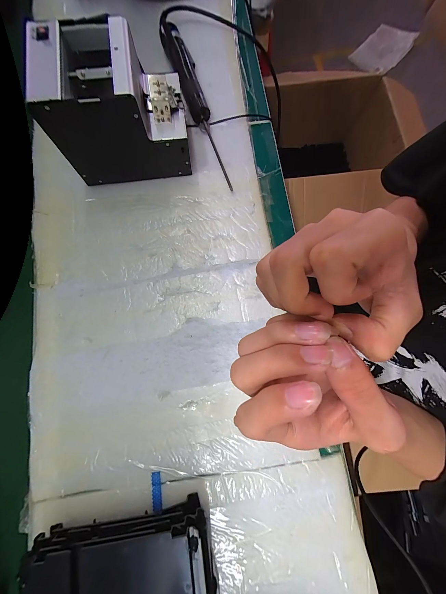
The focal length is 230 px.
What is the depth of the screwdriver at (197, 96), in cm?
41.7
